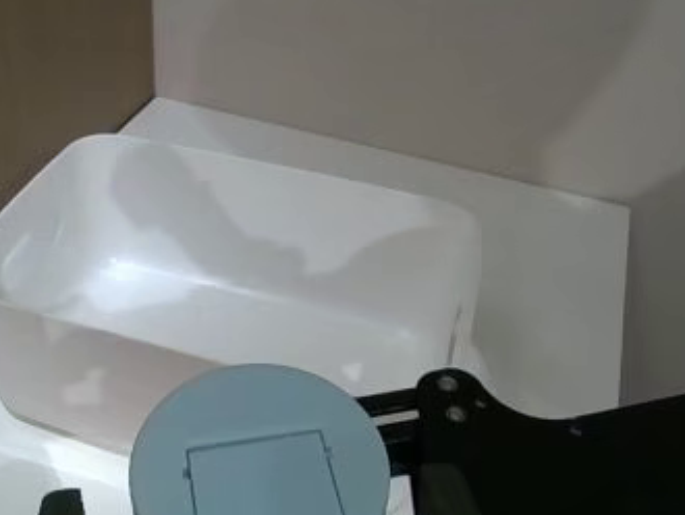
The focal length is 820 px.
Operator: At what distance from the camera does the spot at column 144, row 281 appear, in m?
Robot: 0.636 meters.
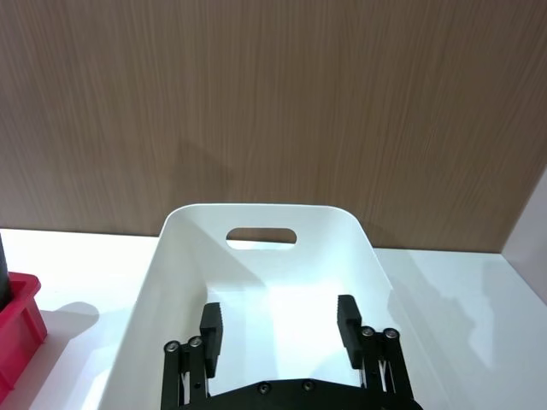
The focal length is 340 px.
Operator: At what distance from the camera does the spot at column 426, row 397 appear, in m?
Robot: 0.183 meters.
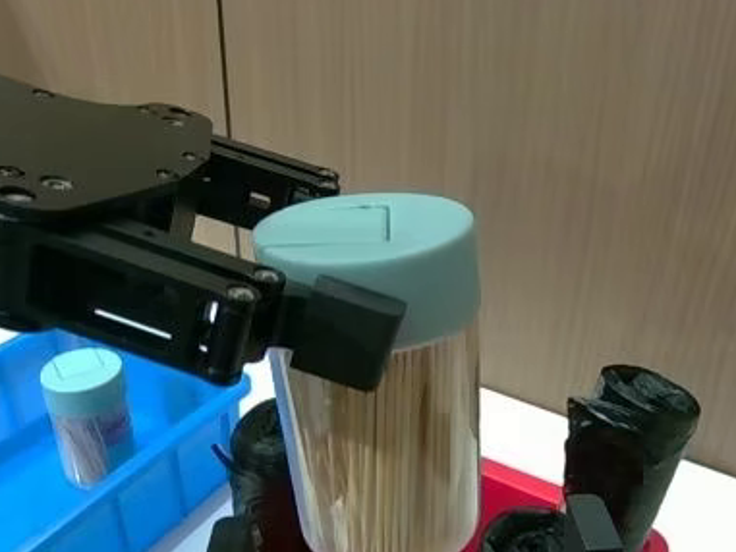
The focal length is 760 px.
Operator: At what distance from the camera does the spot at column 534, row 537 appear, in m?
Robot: 0.262 meters.
